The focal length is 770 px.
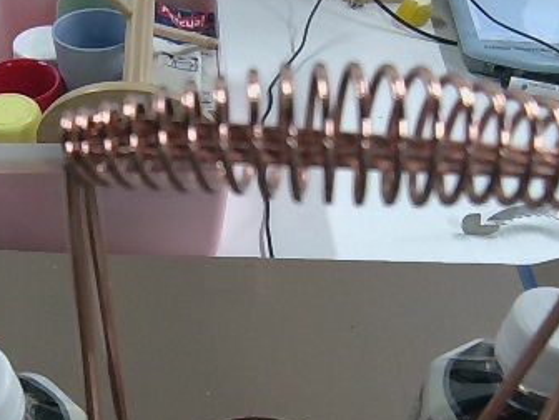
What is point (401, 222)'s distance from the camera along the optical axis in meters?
0.758

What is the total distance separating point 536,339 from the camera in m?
0.167

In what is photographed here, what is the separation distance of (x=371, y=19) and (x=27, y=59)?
1.617 ft

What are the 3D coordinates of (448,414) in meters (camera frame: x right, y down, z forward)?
(0.055, 0.067, 0.253)

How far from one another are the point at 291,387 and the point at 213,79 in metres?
0.351

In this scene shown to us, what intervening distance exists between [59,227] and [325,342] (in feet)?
0.886

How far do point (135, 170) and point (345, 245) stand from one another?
616mm

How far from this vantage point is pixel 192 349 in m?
0.485

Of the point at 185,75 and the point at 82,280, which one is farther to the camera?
the point at 185,75

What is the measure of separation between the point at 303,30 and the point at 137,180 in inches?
36.64

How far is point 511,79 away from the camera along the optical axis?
0.947 meters

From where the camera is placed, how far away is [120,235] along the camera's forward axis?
25.93 inches

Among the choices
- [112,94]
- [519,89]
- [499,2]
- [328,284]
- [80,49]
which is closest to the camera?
[328,284]

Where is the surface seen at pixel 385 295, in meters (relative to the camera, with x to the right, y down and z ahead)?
(0.072, 0.059, 0.535)

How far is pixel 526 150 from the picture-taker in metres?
0.118

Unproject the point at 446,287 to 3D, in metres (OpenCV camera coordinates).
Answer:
(0.116, 0.054, 0.546)

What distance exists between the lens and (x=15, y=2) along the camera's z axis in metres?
0.830

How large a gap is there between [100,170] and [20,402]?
11.8 cm

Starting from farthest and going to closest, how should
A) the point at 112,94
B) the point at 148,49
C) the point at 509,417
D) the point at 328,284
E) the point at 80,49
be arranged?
the point at 80,49, the point at 148,49, the point at 112,94, the point at 328,284, the point at 509,417

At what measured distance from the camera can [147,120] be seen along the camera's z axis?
11.6cm

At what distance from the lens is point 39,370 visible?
0.460 m

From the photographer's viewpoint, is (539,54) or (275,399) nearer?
(275,399)
